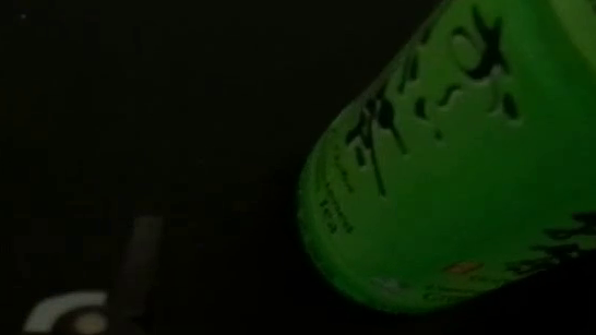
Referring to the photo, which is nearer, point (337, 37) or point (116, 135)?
point (116, 135)

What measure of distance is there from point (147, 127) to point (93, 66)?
0.028 metres

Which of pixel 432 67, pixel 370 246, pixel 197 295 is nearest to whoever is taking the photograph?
pixel 432 67

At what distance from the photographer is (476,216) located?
0.568 feet

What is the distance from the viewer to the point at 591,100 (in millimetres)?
128

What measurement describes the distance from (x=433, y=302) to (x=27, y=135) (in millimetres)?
134

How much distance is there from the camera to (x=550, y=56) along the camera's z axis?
0.128 metres

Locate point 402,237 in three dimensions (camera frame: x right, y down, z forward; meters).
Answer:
(0.025, 0.017, 0.201)

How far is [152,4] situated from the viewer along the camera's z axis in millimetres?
276

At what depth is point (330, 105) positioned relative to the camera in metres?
0.281

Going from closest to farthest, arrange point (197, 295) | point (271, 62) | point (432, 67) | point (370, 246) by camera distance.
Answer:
1. point (432, 67)
2. point (370, 246)
3. point (197, 295)
4. point (271, 62)

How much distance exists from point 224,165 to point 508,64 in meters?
0.140

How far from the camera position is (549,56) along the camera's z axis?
129 millimetres

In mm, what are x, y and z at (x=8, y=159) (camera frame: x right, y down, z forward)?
(-91, -2, 245)

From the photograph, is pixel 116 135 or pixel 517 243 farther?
pixel 116 135

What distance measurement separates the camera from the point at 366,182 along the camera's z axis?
0.203 meters

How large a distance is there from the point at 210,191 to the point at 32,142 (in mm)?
59

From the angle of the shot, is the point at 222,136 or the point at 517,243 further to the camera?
the point at 222,136

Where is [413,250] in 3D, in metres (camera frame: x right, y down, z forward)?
(0.028, 0.021, 0.202)

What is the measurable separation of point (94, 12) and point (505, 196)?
0.540 feet

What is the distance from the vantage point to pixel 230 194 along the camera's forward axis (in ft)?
0.855

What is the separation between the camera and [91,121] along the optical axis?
0.840ft

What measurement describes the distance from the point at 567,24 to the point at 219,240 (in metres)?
0.153
